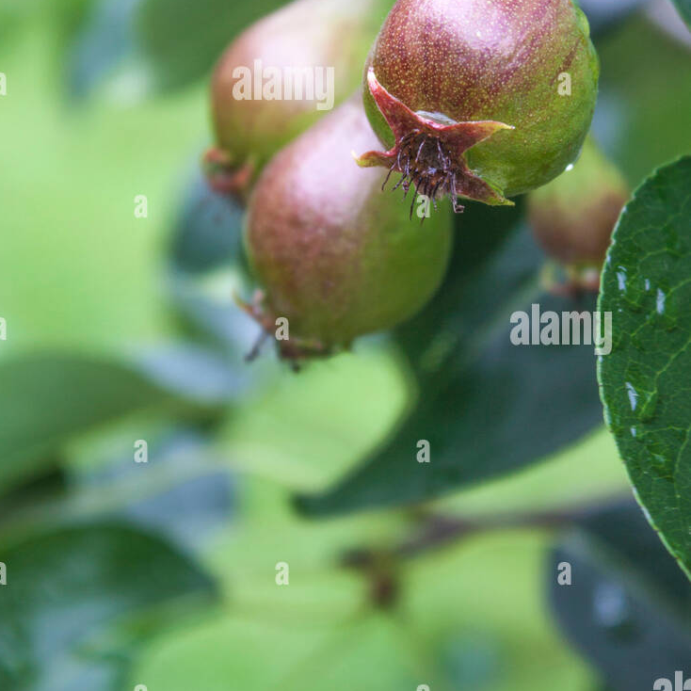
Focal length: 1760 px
Input: Exceeds 19 millimetres in width: the glossy leaf near column 478, row 377? Write 1 for yes and 0 for no.
Output: 1
Input: Identify the one closer to the camera: the glossy leaf near column 478, row 377 or the unripe pear near column 483, row 75.
Output: the unripe pear
